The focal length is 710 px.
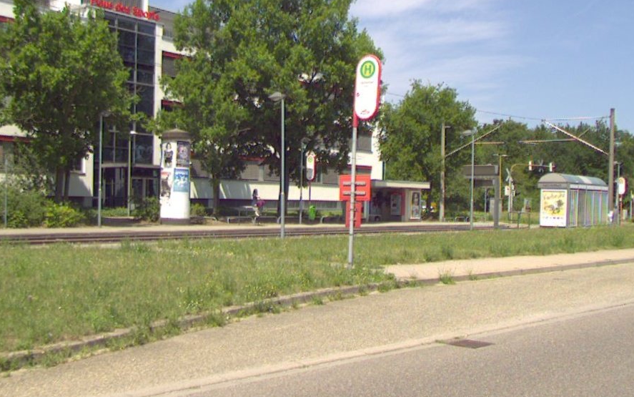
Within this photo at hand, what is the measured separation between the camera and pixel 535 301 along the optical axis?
12113 mm

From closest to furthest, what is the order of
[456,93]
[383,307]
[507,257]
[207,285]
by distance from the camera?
1. [207,285]
2. [383,307]
3. [507,257]
4. [456,93]

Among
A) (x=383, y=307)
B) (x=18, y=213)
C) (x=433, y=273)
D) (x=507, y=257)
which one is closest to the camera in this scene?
(x=383, y=307)

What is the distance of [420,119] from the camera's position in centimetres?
5502

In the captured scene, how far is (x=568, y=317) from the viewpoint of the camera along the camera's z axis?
10.8 m

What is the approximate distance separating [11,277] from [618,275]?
13.1 m

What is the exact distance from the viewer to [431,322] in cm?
969

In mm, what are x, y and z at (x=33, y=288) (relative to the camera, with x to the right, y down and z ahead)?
(-3772, 1147, 9062)

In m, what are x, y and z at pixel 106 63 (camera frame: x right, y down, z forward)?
(-8.42, -5.20, 27.65)

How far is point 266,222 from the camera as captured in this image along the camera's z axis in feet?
124

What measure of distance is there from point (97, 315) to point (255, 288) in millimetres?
3076

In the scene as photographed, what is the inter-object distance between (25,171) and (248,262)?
993 inches

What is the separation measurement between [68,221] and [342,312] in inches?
789

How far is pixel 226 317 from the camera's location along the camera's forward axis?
28.7ft

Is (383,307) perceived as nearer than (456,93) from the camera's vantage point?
Yes

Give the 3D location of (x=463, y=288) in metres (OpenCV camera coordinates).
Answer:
(2.63, 1.58, 13.25)

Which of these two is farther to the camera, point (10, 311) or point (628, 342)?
point (628, 342)

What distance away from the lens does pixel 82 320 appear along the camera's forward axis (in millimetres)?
7371

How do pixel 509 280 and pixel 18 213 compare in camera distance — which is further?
pixel 18 213

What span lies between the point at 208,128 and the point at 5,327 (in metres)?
29.1

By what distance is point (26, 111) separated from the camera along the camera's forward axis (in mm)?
28154

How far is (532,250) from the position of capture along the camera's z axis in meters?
20.6

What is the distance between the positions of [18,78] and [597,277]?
2232 cm
